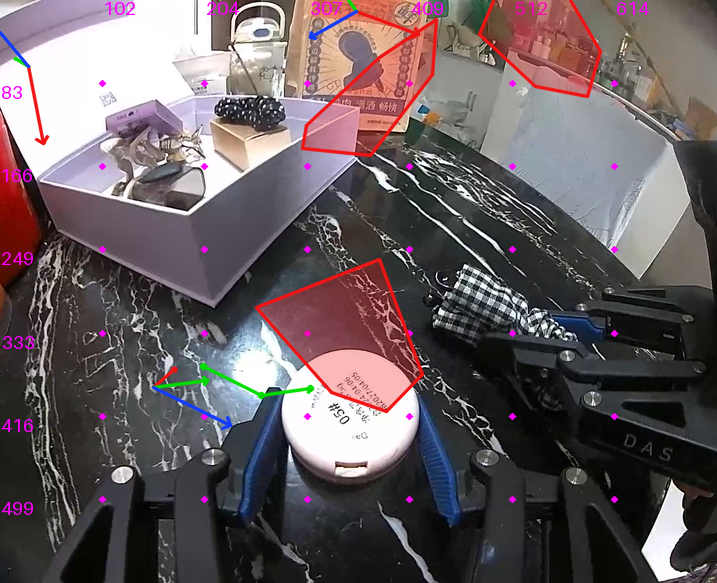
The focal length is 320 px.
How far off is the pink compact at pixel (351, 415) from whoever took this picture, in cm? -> 10.0 cm
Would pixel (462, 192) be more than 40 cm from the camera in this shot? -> No
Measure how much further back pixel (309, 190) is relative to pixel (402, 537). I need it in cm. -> 13.4 cm
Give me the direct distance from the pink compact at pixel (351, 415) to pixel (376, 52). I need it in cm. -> 39.3 cm
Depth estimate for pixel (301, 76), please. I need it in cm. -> 30.1 cm
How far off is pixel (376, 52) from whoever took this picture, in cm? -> 30.6 cm
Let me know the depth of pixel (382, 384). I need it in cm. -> 11.0 cm
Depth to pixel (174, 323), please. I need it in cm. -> 15.1 cm
